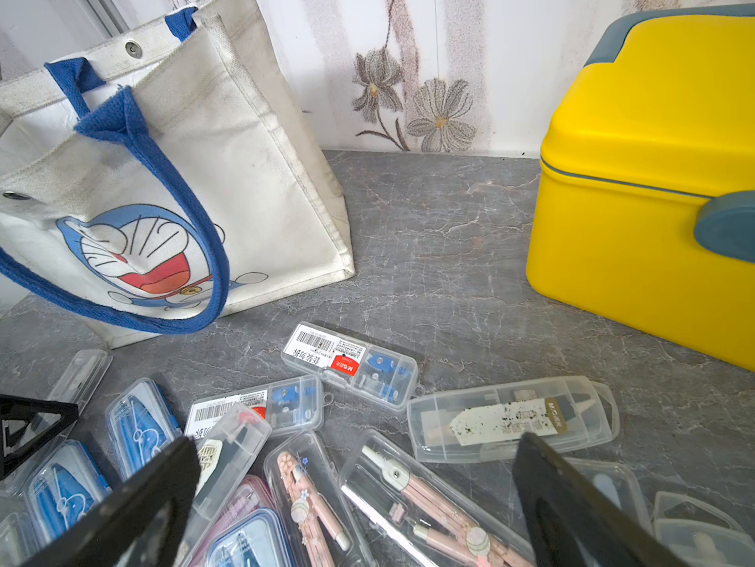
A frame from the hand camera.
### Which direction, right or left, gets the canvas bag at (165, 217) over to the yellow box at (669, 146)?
right

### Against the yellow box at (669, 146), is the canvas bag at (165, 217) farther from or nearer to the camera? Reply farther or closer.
farther

